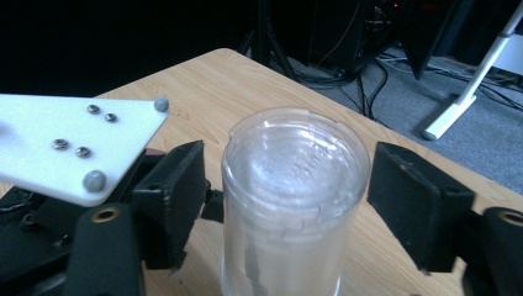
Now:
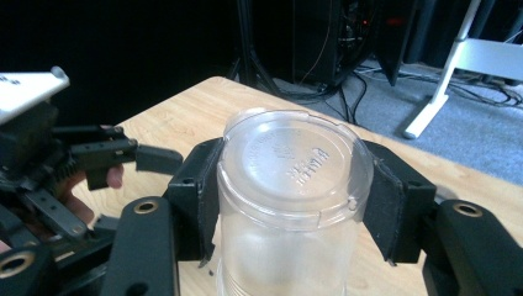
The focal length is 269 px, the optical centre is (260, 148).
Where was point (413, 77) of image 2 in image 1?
[440, 71]
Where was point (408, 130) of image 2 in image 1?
[429, 130]
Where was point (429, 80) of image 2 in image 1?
[457, 77]
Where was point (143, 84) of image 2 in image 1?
[145, 49]
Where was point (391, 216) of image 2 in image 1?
on the gripper
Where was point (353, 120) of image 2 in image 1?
[369, 112]
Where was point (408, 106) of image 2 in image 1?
[431, 103]
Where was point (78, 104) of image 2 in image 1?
[70, 63]
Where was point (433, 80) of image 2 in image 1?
[461, 78]
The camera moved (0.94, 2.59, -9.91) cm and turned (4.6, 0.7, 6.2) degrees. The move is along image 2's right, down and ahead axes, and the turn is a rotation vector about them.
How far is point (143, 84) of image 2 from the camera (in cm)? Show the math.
In image 1: (145, 49)
Lens distortion: small
With the camera's turn undone = (145, 49) rotated by (-4.6, -0.7, -6.2) degrees = (135, 85)
Shift in x = 135 - 143 = -8 px, too small to triangulate
Estimated depth: about 128.6 cm
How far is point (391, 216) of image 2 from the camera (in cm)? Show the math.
In image 1: it moves with the camera, so can't triangulate
Estimated depth: about 7.6 cm
